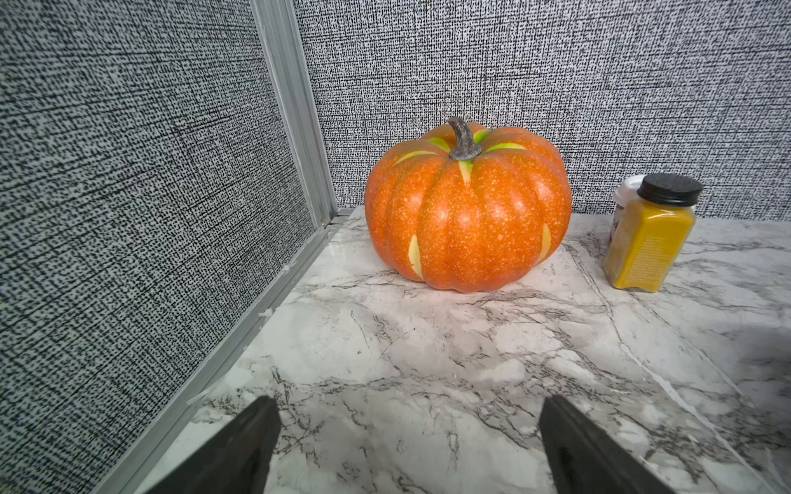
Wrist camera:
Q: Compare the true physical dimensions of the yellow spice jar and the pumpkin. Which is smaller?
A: the yellow spice jar
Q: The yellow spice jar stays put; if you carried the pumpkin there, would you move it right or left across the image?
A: right
